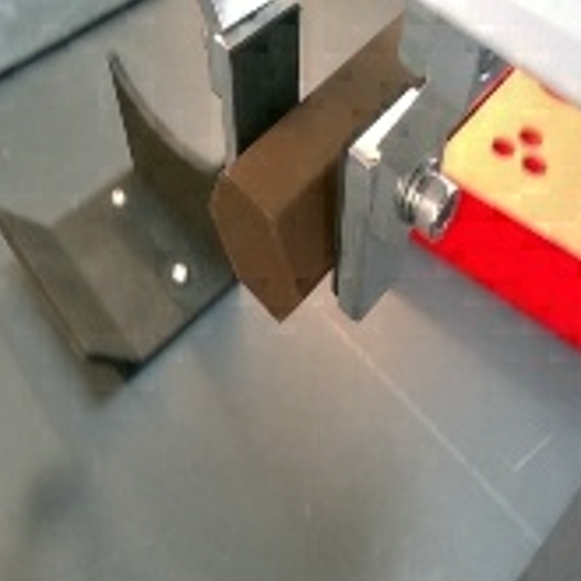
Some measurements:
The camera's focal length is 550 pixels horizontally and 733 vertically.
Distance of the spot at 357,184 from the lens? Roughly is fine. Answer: approximately 11 cm
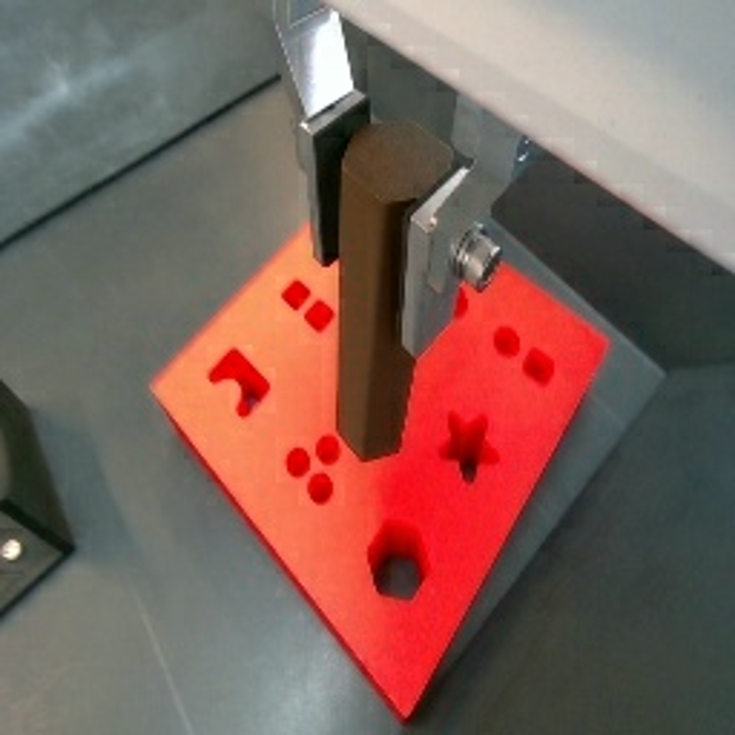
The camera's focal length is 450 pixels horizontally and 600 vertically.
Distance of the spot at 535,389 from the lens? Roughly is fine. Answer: approximately 30 cm
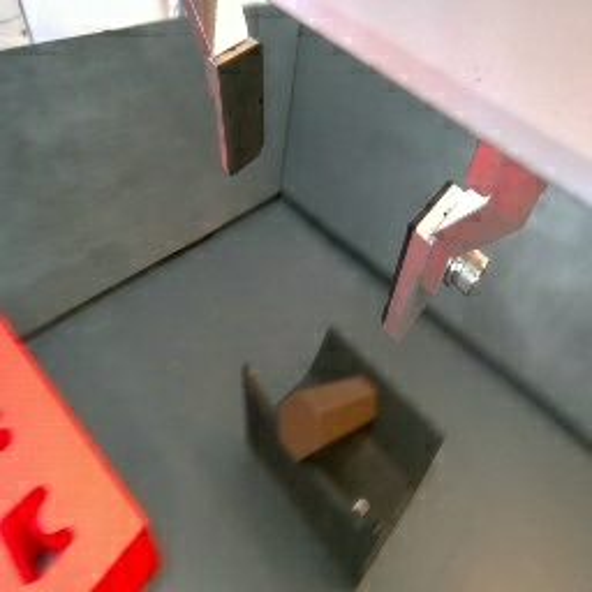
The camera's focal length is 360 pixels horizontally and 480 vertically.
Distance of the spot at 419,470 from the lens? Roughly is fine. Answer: approximately 28 cm
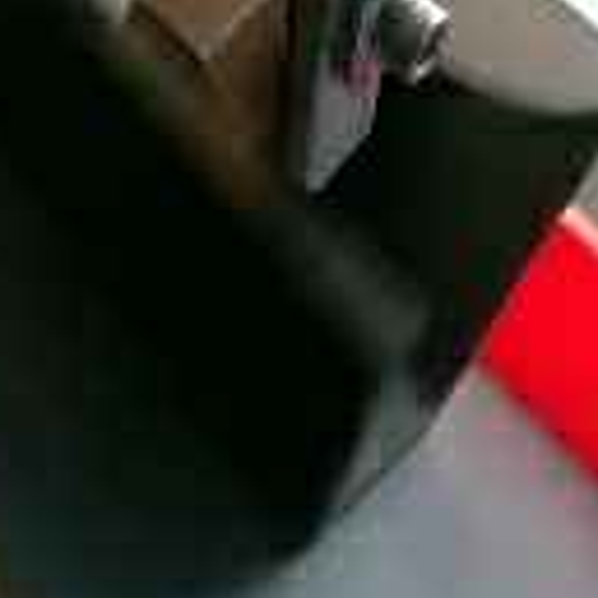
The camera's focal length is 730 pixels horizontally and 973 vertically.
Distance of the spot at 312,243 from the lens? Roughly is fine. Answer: approximately 9 cm
